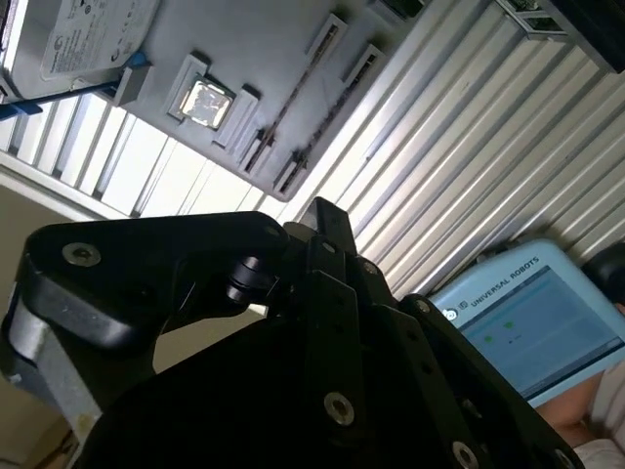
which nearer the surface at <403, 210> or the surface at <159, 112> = surface at <159, 112>
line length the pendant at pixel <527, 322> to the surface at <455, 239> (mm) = 127
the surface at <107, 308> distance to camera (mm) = 66
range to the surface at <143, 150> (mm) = 356
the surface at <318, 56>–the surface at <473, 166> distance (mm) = 177
